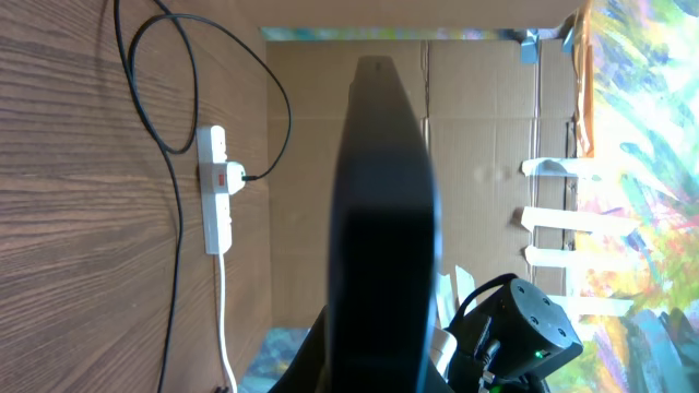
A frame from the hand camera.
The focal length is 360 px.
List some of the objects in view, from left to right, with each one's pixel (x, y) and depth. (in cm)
1. white power plug: [220, 179], 53.7 cm
2. colorful painted sheet: [272, 34], 94.6 cm
3. colorful painted sheet: [280, 347], 103.7 cm
4. brown cardboard panel: [300, 188], 99.8 cm
5. brown cardboard panel: [317, 78], 97.0 cm
6. brown cardboard panel: [469, 79], 95.8 cm
7. brown cardboard panel: [475, 163], 98.1 cm
8. brown cardboard panel: [557, 71], 95.2 cm

